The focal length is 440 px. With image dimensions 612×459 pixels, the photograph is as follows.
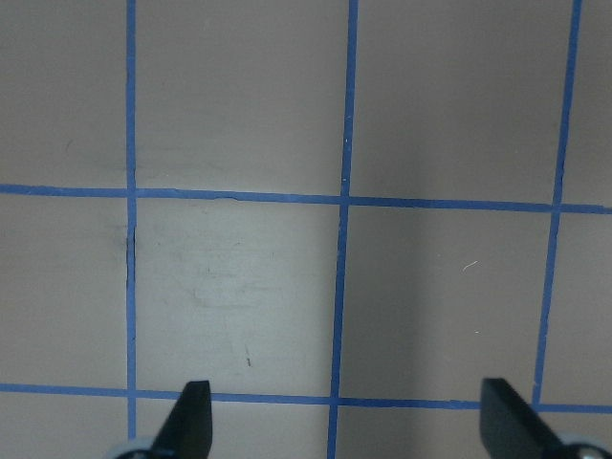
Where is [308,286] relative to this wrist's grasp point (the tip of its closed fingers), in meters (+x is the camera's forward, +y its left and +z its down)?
(0.351, 0.014, 0.009)

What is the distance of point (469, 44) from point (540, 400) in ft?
1.382

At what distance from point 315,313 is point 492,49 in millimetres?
355

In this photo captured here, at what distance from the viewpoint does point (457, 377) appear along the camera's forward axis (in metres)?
0.523

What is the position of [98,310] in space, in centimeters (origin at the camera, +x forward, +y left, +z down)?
(51.4, 24.7, 9.5)

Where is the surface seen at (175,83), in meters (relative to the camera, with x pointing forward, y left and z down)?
(0.486, 0.148, -0.159)

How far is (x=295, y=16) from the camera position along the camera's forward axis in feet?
1.572

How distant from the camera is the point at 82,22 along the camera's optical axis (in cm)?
47.9

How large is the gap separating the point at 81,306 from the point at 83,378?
3.44 inches

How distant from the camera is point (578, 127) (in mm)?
493

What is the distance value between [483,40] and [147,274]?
1.501ft

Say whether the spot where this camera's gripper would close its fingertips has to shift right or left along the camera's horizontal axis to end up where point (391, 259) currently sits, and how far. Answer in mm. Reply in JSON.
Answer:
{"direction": "right", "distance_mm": 81}

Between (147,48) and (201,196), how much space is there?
171mm

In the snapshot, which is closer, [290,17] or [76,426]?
[290,17]

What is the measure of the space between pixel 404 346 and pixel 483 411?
387 mm

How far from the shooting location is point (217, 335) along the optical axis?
51.8 centimetres

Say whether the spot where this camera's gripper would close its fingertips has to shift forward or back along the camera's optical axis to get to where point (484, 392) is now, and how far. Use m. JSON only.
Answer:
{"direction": "back", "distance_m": 0.018}

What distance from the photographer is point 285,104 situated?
0.489m

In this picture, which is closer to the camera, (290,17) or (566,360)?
(290,17)

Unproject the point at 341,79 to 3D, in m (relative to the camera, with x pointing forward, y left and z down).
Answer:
(0.487, -0.035, -0.164)

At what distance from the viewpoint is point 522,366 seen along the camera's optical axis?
1.713ft

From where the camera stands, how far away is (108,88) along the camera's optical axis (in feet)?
1.597

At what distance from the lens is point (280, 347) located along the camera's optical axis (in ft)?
1.704

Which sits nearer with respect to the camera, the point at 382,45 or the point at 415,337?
the point at 382,45

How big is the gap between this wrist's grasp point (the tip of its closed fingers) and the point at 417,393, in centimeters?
40.7
